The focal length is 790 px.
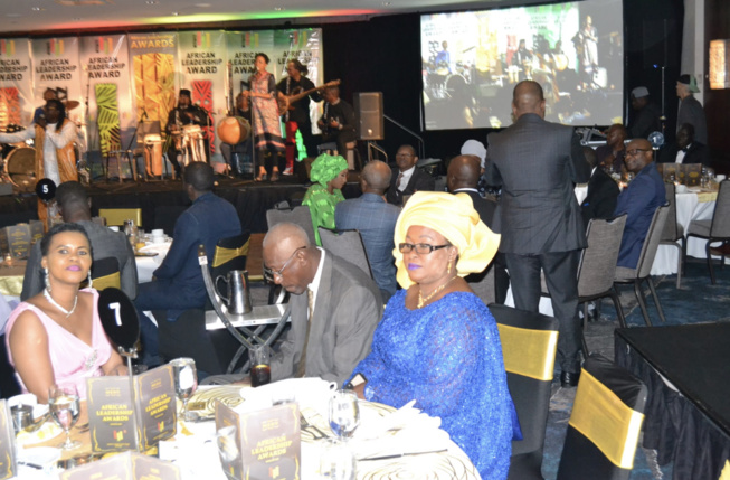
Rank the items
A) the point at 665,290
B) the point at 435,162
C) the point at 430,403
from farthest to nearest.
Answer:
the point at 435,162 > the point at 665,290 > the point at 430,403

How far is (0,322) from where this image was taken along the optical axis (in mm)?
3908

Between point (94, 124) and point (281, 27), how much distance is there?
3.99m

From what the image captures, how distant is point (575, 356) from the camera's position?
15.8ft

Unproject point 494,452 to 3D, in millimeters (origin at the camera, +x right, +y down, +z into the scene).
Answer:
(392, 642, 2385)

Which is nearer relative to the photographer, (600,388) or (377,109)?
(600,388)

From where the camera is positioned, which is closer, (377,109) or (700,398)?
(700,398)

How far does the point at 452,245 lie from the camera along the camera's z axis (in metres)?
2.58

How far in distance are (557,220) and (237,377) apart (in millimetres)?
2229

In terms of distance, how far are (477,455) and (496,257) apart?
127 inches

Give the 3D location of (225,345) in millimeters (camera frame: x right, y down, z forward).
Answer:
(-829, 623, 4684)

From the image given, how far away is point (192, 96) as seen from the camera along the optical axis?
15.0 metres

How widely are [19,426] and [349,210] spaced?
319 centimetres

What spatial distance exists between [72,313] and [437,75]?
12.1 meters

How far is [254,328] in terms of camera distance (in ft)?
18.2

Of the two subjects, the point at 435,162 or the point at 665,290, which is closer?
the point at 665,290

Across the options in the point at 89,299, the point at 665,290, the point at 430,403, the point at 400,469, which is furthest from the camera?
the point at 665,290

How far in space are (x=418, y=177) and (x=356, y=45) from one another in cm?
738

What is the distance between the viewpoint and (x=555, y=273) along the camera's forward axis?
4.73 m

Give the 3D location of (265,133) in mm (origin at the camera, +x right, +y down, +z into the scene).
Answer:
(-1657, -1769, 13148)

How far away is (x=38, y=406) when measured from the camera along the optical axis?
2.35 metres

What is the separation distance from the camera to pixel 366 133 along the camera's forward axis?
41.6ft

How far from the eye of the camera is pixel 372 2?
519 inches
